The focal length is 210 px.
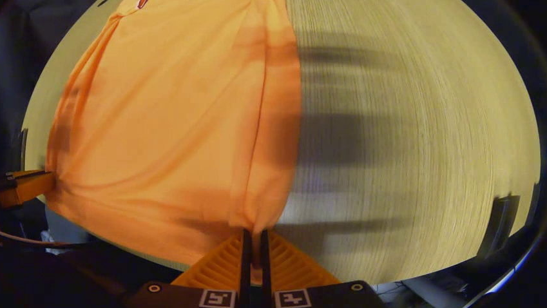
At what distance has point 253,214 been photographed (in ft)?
0.43

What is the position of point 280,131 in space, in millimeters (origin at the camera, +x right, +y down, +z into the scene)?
(5, -17, 140)

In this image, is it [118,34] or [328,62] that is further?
[118,34]

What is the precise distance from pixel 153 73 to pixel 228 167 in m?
0.13

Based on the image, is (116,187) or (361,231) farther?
(116,187)

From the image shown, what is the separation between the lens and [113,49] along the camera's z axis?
17.5 centimetres

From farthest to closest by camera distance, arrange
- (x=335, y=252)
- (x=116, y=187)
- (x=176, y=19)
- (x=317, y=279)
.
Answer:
(x=176, y=19)
(x=116, y=187)
(x=335, y=252)
(x=317, y=279)

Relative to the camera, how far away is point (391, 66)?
0.14 metres

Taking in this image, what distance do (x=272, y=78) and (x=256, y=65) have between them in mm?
19

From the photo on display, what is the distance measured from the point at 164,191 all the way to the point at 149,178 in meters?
0.02

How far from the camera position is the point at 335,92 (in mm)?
142

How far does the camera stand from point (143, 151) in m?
0.15

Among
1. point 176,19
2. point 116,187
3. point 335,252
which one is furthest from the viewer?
point 176,19

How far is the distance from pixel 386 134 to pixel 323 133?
4.8cm

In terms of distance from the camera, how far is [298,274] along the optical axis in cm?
8.6

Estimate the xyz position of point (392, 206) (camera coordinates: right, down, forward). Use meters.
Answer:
(0.084, 0.042, 0.124)

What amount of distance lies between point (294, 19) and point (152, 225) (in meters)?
0.25

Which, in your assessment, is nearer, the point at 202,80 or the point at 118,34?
the point at 202,80

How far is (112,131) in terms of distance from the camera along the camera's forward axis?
154 mm

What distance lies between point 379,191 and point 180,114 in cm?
16.1

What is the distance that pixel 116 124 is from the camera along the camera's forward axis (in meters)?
0.15

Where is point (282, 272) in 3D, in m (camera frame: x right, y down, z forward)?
(0.006, 0.067, 0.087)

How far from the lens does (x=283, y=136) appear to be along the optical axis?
139 mm
